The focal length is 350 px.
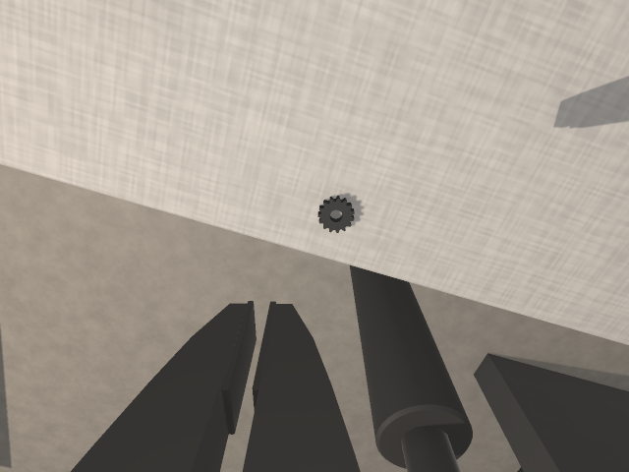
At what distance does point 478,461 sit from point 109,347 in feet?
5.169

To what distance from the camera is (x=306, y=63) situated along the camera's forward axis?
213 millimetres

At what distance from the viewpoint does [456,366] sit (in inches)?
50.08

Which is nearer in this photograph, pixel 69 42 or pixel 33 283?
pixel 69 42

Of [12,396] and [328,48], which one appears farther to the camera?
[12,396]

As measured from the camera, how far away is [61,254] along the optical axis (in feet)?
3.656

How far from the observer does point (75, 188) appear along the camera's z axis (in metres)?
1.023

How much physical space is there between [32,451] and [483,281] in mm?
2068

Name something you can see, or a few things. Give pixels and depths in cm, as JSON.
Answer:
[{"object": "gear", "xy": [339, 221], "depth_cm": 24.8}]

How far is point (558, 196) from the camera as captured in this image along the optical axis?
24.4 centimetres

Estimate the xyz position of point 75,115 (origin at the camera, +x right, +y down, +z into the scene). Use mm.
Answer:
(-158, -80, 229)

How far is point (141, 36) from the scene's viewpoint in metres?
0.209

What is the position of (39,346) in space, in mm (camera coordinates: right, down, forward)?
(-1012, 408, 1275)

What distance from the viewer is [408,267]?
27.0cm

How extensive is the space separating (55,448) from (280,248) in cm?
142.1

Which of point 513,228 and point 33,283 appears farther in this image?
point 33,283

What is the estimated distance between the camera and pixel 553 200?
245 millimetres

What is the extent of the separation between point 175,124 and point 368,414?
1.431 metres
